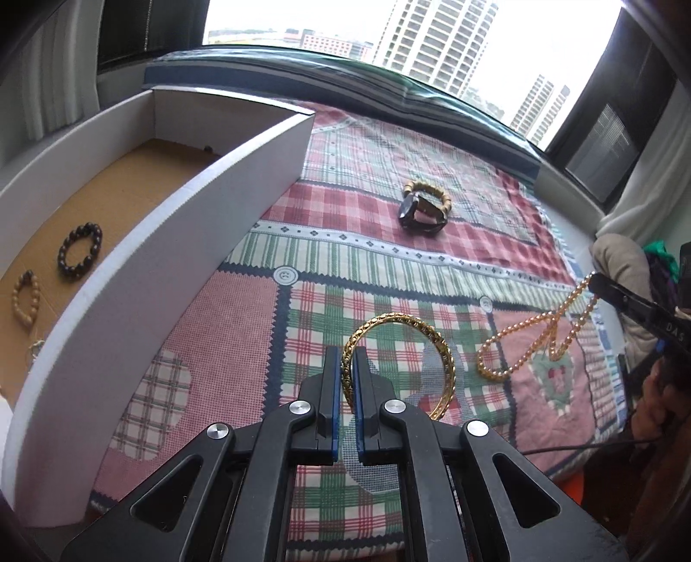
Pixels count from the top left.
depth from camera for the spot at pixel (507, 107)
Measure in inches.
=> 24.8in
Give me the depth of the spot at pixel (220, 83). Measure in inches.
=> 18.0in
Estimate, in the real 3D scene, the distance from the spot at pixel (220, 83) to the spot at pixel (512, 384). Measure in inches.
=> 31.9in
